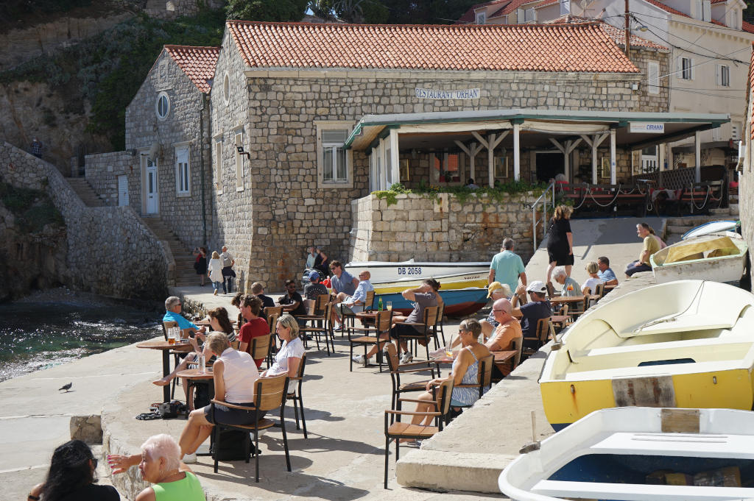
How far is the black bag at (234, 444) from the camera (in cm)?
659.8
